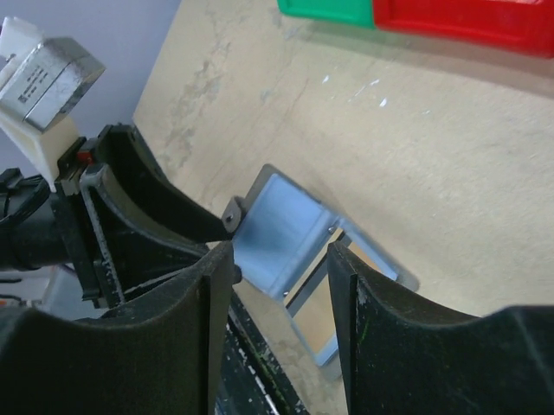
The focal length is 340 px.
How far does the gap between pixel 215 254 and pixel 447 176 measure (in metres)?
0.172

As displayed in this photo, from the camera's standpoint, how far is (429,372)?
5.4 centimetres

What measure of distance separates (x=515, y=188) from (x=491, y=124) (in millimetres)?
43

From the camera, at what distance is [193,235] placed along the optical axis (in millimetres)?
278

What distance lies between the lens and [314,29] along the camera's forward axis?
334mm

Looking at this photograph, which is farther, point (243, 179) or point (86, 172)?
point (243, 179)

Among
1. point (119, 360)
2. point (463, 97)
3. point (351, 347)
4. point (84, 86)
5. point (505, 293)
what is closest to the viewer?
point (119, 360)

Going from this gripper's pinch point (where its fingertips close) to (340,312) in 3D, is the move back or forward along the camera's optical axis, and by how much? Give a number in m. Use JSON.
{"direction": "back", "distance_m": 0.033}

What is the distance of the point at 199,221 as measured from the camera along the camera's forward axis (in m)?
0.275

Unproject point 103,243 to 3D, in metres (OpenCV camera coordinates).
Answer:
(-0.099, 0.017, 0.187)

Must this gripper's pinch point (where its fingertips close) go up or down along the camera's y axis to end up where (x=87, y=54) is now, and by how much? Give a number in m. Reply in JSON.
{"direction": "up", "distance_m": 0.101}

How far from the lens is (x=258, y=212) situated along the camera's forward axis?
28.7cm

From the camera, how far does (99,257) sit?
200mm

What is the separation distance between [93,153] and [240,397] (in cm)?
25.5

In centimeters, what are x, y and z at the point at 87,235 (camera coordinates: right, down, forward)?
(-11.4, 1.4, 19.6)

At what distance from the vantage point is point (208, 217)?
0.905ft

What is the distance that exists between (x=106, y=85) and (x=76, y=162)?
0.490 metres

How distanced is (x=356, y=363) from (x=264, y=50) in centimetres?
37.4

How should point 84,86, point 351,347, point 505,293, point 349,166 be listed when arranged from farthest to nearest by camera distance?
point 349,166 > point 505,293 > point 84,86 > point 351,347

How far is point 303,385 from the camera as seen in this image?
279 millimetres

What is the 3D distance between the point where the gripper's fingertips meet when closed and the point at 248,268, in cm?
15.8

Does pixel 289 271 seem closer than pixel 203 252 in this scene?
No

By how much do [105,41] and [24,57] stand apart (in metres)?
0.499

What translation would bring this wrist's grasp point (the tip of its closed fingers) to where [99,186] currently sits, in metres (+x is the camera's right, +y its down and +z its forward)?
(-0.091, -0.029, 0.020)

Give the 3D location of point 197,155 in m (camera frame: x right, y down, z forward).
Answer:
(-0.113, -0.076, 0.453)

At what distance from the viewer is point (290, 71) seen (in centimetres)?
35.0

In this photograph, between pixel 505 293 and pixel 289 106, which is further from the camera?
pixel 289 106
